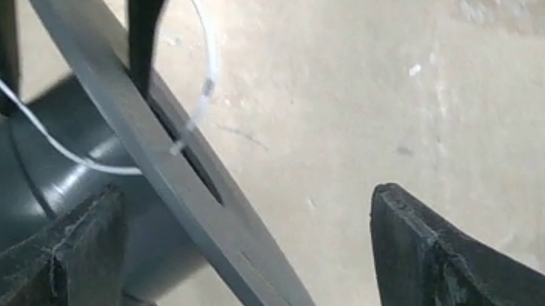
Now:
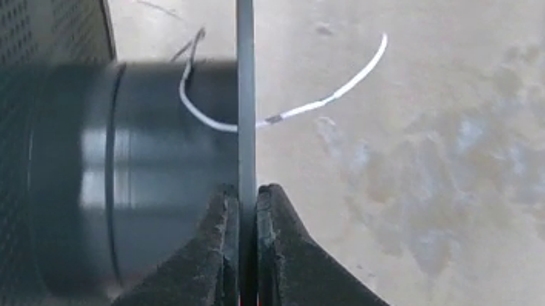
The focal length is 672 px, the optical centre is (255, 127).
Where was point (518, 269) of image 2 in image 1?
out of view
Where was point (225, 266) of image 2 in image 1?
on the gripper
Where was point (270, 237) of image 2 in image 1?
on the gripper
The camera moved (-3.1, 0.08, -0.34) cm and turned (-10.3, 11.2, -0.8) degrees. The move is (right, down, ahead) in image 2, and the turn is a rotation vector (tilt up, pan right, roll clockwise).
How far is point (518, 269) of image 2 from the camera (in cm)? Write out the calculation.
Same point in image 1: out of view, so can't triangulate
Depth ≈ 40.1 cm
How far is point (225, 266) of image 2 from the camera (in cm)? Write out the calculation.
Same point in image 1: it moves with the camera, so can't triangulate
Depth ≈ 9.8 cm
